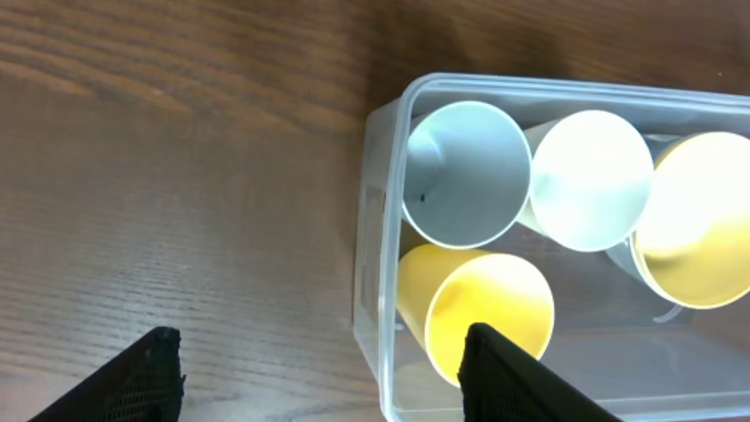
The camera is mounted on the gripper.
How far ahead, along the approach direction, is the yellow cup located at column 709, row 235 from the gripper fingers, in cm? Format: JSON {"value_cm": 22.7}
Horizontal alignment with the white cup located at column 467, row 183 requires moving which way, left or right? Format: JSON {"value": "right"}
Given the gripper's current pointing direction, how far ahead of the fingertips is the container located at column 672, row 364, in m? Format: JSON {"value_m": 0.197}
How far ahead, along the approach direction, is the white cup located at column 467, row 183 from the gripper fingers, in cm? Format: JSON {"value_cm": 20.7}
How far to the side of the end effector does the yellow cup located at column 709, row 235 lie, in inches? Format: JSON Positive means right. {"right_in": 11.5}
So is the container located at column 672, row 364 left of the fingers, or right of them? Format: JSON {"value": "right"}
